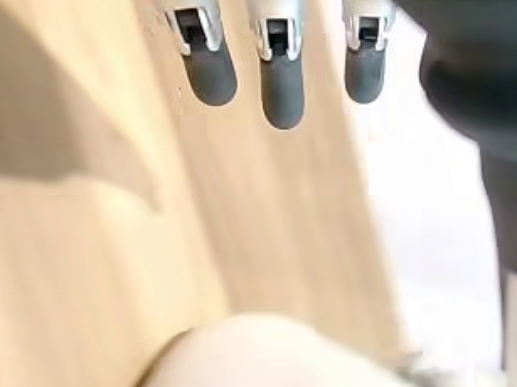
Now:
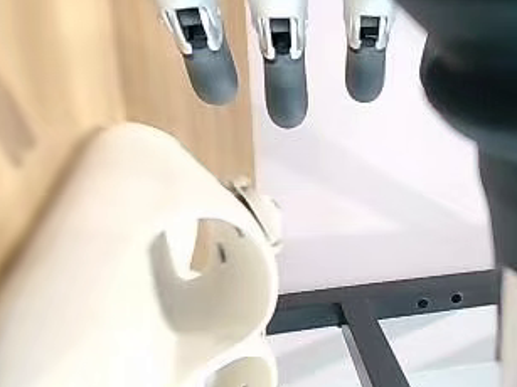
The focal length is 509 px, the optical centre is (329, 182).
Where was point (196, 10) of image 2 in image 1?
on the gripper
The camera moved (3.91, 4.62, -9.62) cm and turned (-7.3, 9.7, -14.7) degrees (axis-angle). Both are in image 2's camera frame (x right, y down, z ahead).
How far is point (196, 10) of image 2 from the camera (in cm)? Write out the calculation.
Match in image 1: it moves with the camera, so can't triangulate
Depth ≈ 11.2 cm
